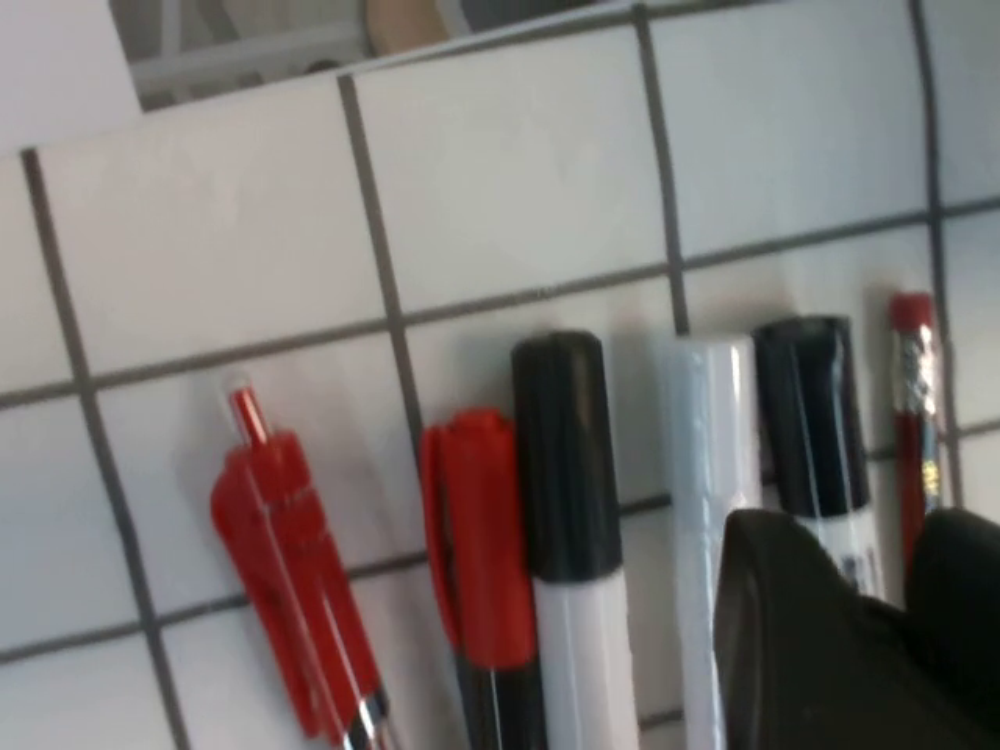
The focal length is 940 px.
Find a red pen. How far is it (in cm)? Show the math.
Location: (269, 519)
Opposite edges: (247, 590), (339, 558)
Size in pixels = sqrt((339 - 247)^2 + (590 - 558)^2) = 97 px
Physical size: about 1.4 cm
Distance = focal length * physical size / size in pixels = 940 * 1.4 / 97 = 13.6 cm
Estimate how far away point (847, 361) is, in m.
0.14
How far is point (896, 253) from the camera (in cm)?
15.4
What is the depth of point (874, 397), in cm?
15.7
